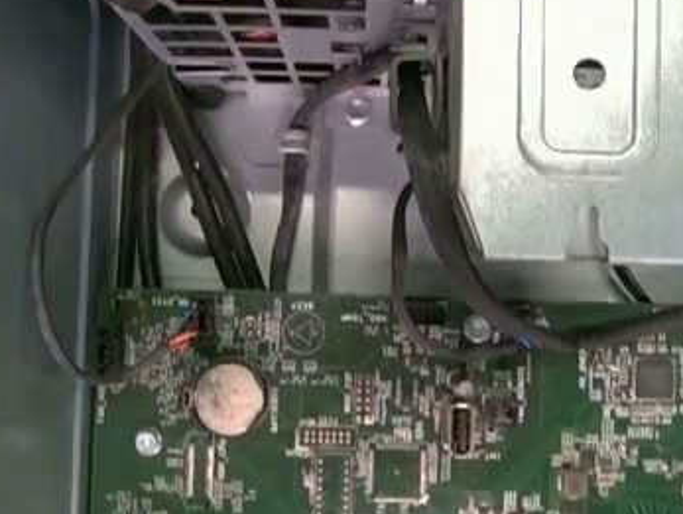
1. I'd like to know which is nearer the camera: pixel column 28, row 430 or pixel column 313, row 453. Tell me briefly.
Pixel column 28, row 430, I think.
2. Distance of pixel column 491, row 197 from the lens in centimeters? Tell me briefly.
14.7 cm, roughly.
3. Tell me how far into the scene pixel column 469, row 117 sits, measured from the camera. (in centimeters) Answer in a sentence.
The camera is 14.7 cm from pixel column 469, row 117.
